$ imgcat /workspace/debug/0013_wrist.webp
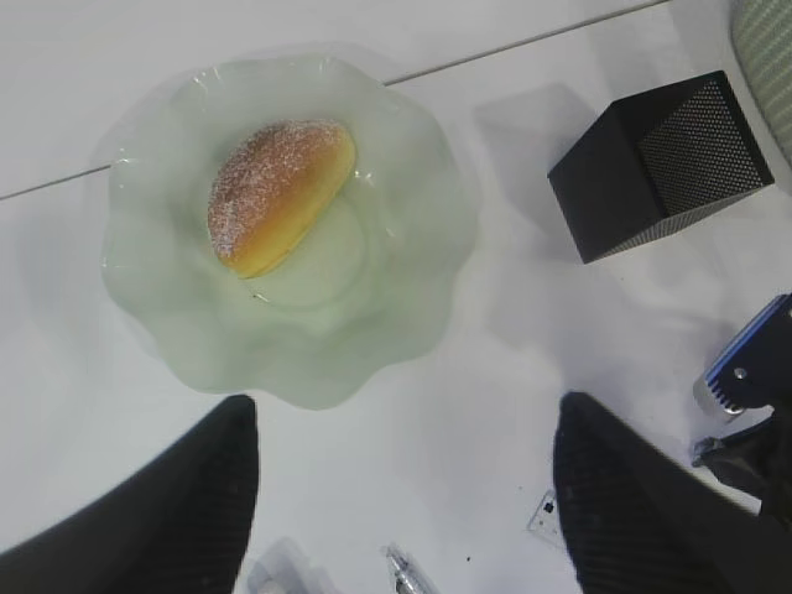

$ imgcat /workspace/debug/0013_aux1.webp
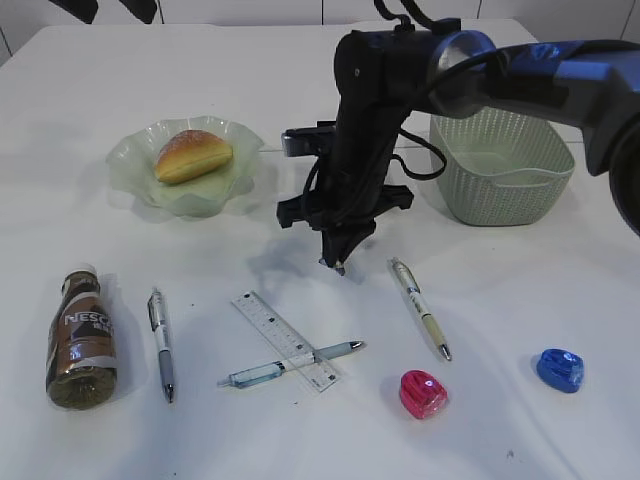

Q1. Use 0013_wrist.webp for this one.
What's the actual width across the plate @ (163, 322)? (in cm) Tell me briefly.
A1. About 21.7 centimeters.

